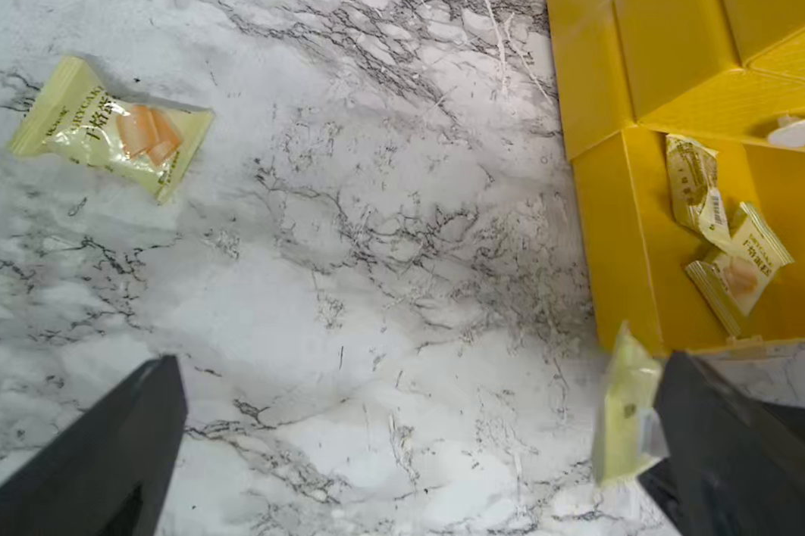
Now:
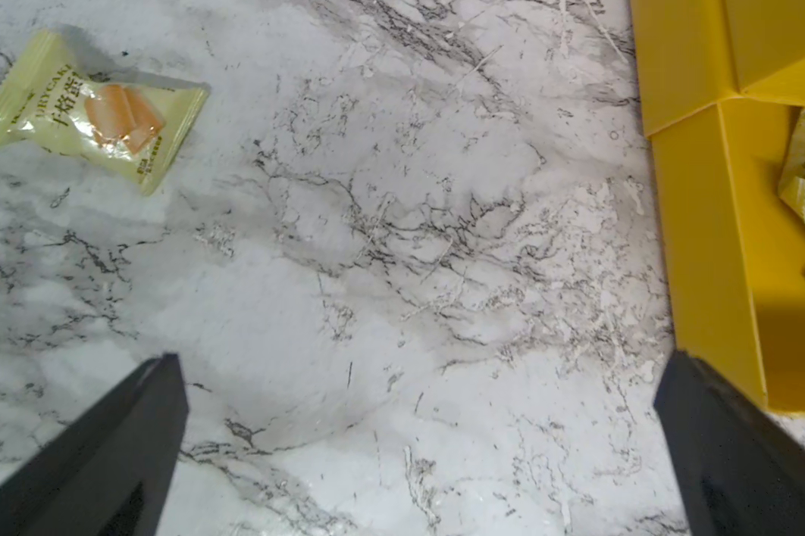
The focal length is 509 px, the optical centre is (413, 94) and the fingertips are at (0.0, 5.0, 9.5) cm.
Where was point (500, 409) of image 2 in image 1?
[464, 381]
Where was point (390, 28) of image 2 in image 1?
[367, 68]
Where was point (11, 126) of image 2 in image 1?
[46, 138]
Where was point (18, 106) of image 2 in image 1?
[51, 120]
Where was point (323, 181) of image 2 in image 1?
[315, 194]
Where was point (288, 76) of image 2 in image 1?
[283, 105]
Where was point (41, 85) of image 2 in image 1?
[74, 102]
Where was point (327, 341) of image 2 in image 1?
[322, 329]
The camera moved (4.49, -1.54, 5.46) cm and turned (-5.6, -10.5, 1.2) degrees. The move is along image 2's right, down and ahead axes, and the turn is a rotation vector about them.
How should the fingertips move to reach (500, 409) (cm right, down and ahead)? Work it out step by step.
Match in image 1: (464, 381)
Lens distortion: small
Without the rotation = (464, 381) rotated by (5.6, 10.5, -1.2) degrees = (562, 325)
Parallax in y = 325 - 409 = -84 px
Pixels from centre = 325 - 94 = 231 px
Depth = (focal length * move down - pixels from centre * move ahead) / parallax = (509 * (-1.54) - 231 * 5.46) / (-84) = (-783.86 - 1261.26) / (-84) = -2045.12 / (-84) = 24.3 cm
Right of the camera ≈ 4.1 cm
Down from the camera ≈ 14.1 cm
From the fingertips = (right, down, depth) - fingertips = (4.1, 14.1, 24.3) - (0.0, 5.0, 9.5) = (4.1, 9.1, 14.8) cm
Is that point where the fingertips would close? no
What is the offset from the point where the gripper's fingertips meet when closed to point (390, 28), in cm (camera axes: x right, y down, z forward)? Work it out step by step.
Match in image 1: (367, 68)
Lens distortion: small
Without the rotation = (367, 68) rotated by (5.6, 10.5, -1.2) degrees = (460, 18)
Parallax in x = 460 - 390 = 70 px
Pixels from centre = 460 - 413 = 47 px
Depth = (focal length * move right - pixels from centre * move ahead) / parallax = (509 * 4.49 - 47 * 5.46) / 70 = (2285.41 - 256.62) / 70 = 2028.79 / 70 = 29.0 cm
Right of the camera ≈ -1.3 cm
Down from the camera ≈ -3.5 cm
From the fingertips = (right, down, depth) - fingertips = (-1.3, -3.5, 29.0) - (0.0, 5.0, 9.5) = (-1.3, -8.5, 19.5) cm
Is that point where the fingertips would close? no
